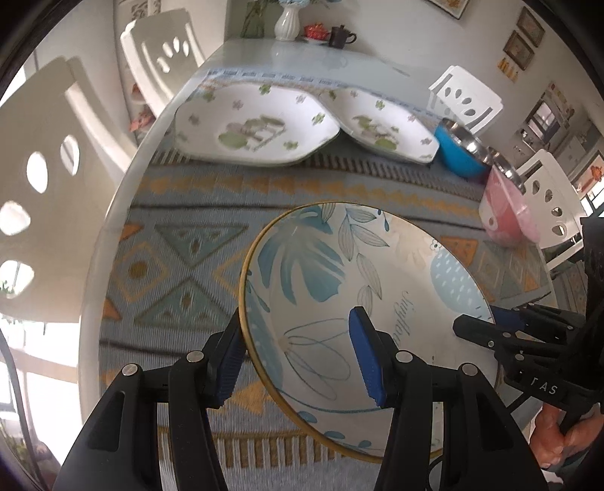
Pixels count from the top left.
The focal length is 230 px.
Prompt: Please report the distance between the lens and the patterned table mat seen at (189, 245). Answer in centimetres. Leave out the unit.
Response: 17.7

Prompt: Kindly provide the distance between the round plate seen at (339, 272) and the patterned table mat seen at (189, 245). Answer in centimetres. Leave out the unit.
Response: 12.3

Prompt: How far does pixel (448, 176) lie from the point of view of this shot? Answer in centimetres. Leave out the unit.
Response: 31.1

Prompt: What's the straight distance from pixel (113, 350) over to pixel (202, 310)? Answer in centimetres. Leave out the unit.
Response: 8.5

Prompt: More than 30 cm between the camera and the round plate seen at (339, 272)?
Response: no

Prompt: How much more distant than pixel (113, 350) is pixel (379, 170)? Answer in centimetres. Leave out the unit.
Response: 14.6

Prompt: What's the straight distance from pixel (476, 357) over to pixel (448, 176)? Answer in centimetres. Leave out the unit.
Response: 29.8

